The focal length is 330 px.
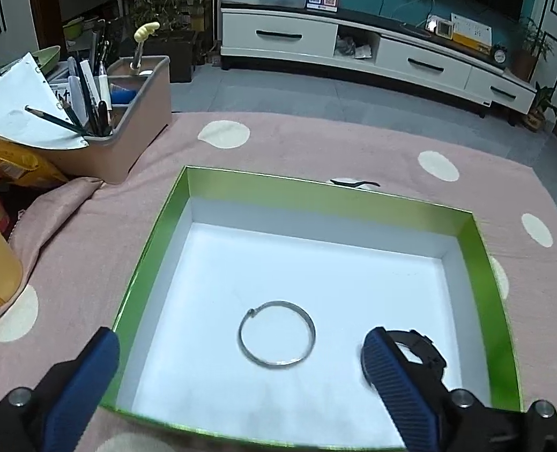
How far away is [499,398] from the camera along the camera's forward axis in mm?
178

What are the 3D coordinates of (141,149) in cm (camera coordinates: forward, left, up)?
(39.0, 17.3, 10.0)

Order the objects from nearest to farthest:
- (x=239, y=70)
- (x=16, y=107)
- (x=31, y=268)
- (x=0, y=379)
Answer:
(x=0, y=379)
(x=31, y=268)
(x=16, y=107)
(x=239, y=70)

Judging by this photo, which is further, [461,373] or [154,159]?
[154,159]

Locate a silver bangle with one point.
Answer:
[276, 341]

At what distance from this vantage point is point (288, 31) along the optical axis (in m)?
1.493

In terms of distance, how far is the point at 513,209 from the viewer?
421 mm

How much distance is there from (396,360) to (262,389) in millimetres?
162

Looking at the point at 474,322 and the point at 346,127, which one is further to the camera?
the point at 346,127

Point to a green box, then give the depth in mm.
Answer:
[155,248], 224 mm

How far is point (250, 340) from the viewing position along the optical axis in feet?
0.814

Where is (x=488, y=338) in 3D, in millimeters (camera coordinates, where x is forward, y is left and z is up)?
(218, -174, -88)

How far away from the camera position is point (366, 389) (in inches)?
9.05

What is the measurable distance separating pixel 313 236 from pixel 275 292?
0.071 meters

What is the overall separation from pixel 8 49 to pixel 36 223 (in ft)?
8.691

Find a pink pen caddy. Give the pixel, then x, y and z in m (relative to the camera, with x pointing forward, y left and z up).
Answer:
(117, 130), at (0.317, 0.172, 0.106)

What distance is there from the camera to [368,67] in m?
1.622

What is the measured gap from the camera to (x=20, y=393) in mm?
56

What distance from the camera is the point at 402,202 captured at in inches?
10.96

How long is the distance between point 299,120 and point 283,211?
229 mm
